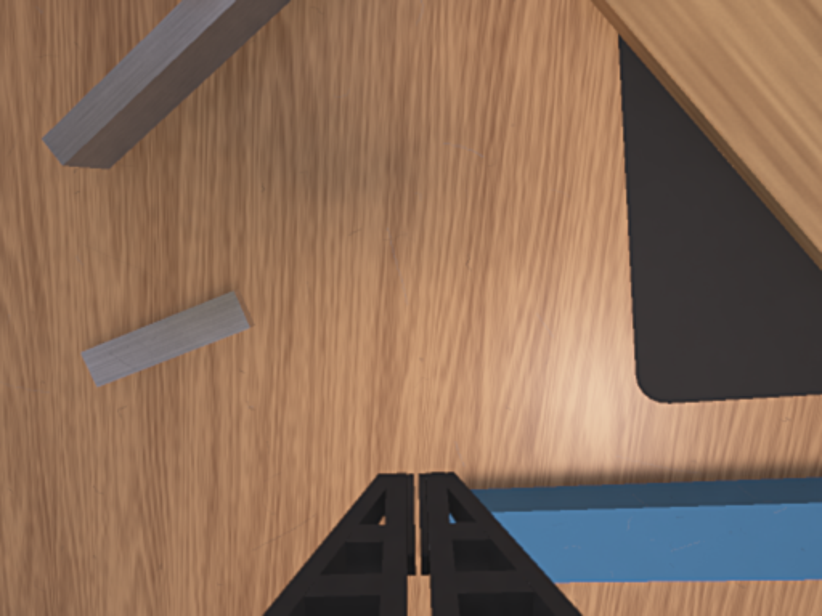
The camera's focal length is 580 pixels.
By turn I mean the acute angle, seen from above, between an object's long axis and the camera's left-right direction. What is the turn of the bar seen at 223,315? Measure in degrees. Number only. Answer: 22
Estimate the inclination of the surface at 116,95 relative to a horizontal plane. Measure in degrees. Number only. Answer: 0
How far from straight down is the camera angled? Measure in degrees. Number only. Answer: 13
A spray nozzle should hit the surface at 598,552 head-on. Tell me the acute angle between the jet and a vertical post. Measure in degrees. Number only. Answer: 0
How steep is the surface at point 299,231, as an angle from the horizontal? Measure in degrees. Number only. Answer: 0
